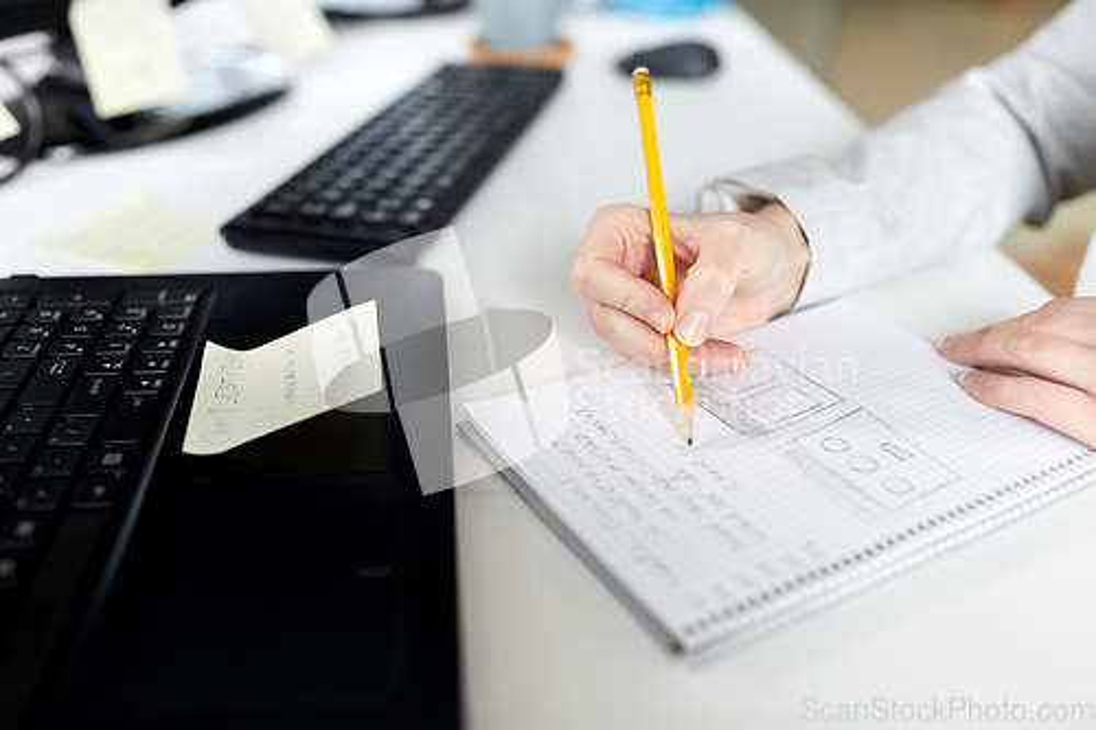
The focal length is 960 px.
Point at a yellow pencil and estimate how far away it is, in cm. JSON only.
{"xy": [663, 242], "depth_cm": 43.7}
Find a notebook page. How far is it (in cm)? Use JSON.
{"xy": [770, 465], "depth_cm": 38.6}
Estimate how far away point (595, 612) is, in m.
0.347
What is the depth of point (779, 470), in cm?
38.3
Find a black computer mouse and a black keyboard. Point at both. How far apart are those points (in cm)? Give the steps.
Black computer mouse: at (674, 60), depth ≈ 83.1 cm
Black keyboard: at (400, 167), depth ≈ 59.7 cm
Difference in the image plane ≈ 24.6 cm
Depth difference = 83.1 − 59.7 = 23.4 cm
Straight-line distance = √(difference in the image plane² + depth difference²) = √(24.6² + 23.4²) = 34.0 cm
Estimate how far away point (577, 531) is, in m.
0.361
